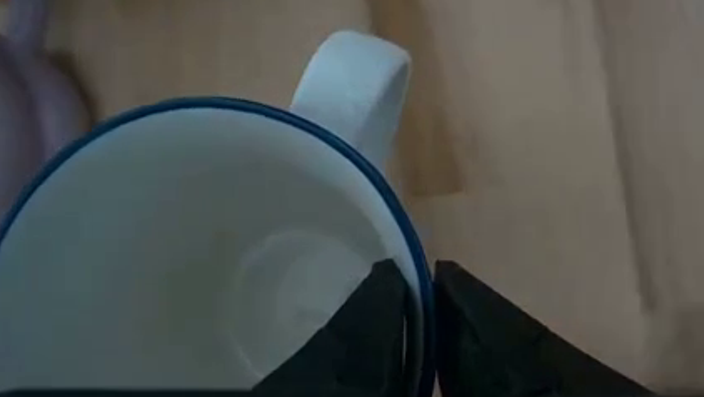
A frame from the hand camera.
sensor-to-spot at <447, 216> distance: 23.2 cm.
Distance (the spot at <511, 332>, the spot at <548, 194>): 15.8 cm.
the spot at <589, 170> depth: 21.3 cm.
nearer of the spot at <242, 374> and the spot at <511, 332>: The spot at <511, 332>.
distance camera to the spot at <548, 194>: 21.9 cm.
the spot at <563, 105> distance to camera: 21.5 cm.
measured depth of the spot at <57, 219>: 11.1 cm.
